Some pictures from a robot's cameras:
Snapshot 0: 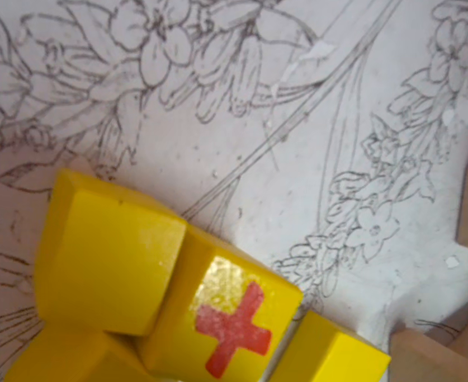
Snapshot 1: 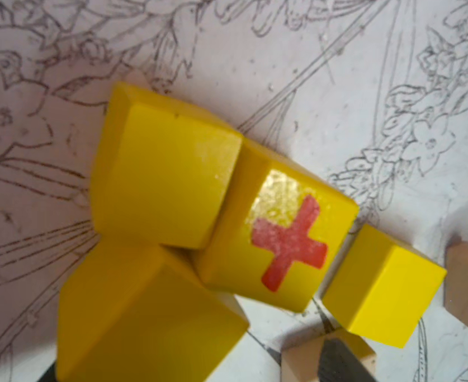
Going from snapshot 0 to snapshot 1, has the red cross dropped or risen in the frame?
Risen.
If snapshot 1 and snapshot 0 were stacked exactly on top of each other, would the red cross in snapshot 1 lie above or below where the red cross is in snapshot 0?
Above.
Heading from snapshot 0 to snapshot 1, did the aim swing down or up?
Down.
